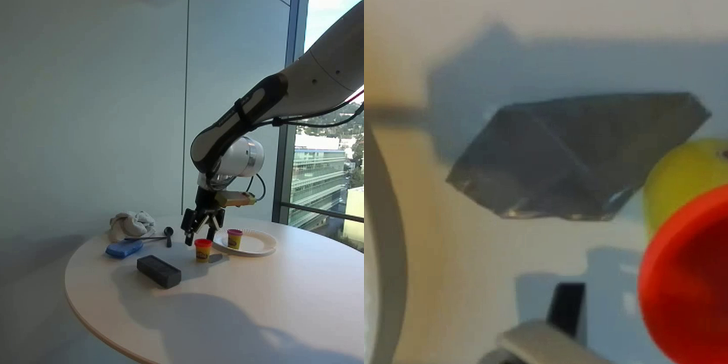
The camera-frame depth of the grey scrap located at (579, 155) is 188 mm.
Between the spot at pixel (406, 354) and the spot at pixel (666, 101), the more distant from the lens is the spot at pixel (406, 354).
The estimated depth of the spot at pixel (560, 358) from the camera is 106 mm.
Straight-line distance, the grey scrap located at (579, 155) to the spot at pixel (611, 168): 10 mm.
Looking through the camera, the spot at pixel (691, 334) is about 143 mm away.
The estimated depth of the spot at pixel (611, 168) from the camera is 189 mm.
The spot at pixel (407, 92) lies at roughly 183 mm from the camera.
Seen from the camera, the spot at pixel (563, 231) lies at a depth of 198 mm.
